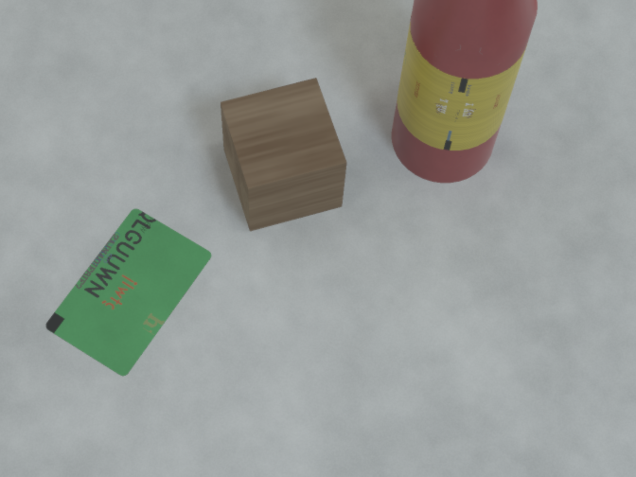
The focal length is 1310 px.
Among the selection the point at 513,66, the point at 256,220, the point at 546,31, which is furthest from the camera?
the point at 546,31

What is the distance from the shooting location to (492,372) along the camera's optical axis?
0.71 metres

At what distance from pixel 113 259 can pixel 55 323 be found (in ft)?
0.16

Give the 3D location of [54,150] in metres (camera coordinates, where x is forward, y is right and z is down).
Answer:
(0.753, -0.152, -0.051)

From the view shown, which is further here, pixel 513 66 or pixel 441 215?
pixel 441 215

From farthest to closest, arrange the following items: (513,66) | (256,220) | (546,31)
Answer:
1. (546,31)
2. (256,220)
3. (513,66)

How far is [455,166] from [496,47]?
12.0 centimetres

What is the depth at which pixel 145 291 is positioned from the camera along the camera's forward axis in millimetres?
718

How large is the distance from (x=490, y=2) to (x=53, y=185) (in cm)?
28.1

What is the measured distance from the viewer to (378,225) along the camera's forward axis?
2.427 ft

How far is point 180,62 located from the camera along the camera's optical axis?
779 mm

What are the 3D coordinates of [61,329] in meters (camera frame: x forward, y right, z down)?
(0.707, -0.140, 0.050)

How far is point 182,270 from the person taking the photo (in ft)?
2.38

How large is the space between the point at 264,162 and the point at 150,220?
84 mm

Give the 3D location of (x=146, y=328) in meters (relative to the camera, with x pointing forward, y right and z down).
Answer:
(0.709, -0.093, 0.049)

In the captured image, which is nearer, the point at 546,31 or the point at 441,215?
the point at 441,215

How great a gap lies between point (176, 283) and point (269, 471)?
11.7cm

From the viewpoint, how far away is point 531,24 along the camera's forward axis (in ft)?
2.07

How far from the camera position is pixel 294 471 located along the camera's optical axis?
0.68 meters

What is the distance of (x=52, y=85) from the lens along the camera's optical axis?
2.528ft

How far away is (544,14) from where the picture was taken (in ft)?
2.63

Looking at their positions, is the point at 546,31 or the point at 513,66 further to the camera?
the point at 546,31

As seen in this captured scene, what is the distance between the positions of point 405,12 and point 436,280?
0.580 feet
